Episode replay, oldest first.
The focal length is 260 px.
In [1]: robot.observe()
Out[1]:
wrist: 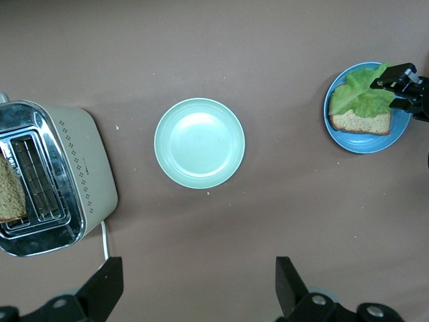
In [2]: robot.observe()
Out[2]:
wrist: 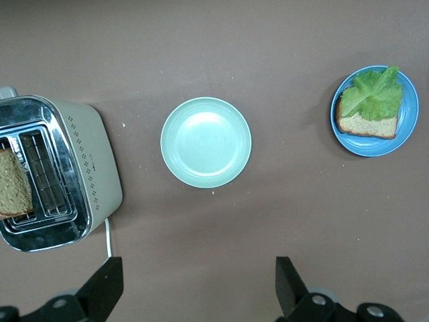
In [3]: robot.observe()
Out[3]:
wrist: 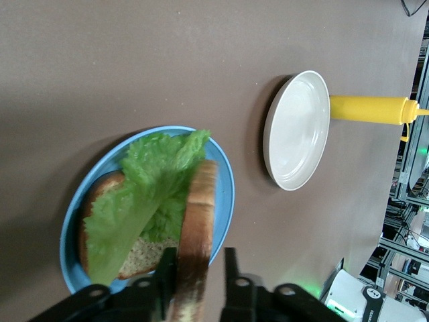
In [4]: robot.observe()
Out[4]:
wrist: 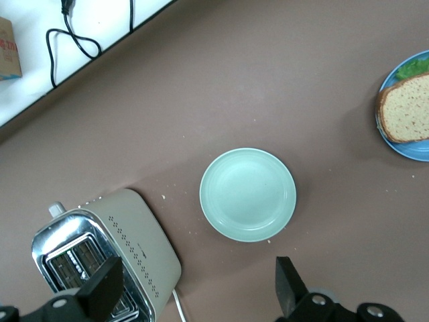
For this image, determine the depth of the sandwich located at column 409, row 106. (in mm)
~437 millimetres.

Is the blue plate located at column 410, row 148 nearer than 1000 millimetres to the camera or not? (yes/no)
Yes.

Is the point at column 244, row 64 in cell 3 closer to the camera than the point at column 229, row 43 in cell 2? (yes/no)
Yes.

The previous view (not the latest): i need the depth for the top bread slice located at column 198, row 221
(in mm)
~158 millimetres.

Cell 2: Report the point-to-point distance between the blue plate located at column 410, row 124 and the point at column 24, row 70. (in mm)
~854 millimetres.

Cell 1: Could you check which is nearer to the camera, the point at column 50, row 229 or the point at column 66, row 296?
The point at column 66, row 296.

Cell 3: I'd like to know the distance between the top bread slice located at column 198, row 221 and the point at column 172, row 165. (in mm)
~97 millimetres.

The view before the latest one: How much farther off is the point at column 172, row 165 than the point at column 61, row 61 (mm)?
~49 millimetres.

